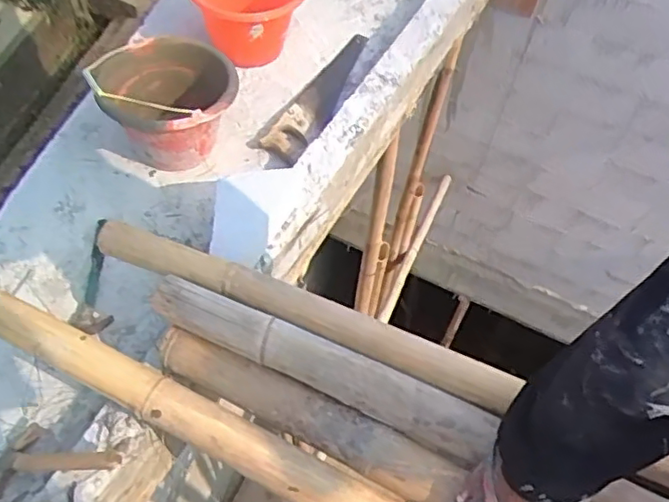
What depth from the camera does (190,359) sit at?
1.033 metres

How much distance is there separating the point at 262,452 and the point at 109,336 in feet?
1.478

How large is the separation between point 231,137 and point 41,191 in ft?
1.424

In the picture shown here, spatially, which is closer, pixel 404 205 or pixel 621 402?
pixel 621 402

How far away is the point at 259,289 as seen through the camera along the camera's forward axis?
3.367 feet

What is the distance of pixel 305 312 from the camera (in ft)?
3.296

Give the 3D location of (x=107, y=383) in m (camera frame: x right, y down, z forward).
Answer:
(-0.366, 0.214, 1.031)

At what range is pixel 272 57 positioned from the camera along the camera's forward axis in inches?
63.93

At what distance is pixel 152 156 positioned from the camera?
141.7 centimetres

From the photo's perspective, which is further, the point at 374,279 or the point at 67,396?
the point at 374,279

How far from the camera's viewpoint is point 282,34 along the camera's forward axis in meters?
1.536

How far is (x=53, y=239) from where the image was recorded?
1.373m

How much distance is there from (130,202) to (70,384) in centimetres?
42.6

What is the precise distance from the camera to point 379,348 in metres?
0.975

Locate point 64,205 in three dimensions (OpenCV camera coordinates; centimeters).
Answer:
(-59.2, -10.0, 140.4)

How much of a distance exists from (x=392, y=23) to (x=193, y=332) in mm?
1116

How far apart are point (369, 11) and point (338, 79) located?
28.7 centimetres

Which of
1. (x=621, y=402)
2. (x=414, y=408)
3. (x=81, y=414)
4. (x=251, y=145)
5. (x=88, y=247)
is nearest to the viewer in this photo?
(x=621, y=402)

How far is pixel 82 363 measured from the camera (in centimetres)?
103.7

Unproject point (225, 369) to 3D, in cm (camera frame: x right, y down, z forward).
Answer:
(-17.3, 18.8, 101.4)

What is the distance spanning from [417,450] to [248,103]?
97.7 cm

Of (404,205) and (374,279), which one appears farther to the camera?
(404,205)

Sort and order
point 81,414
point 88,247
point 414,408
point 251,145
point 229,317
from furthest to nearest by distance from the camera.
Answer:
point 251,145
point 88,247
point 81,414
point 229,317
point 414,408
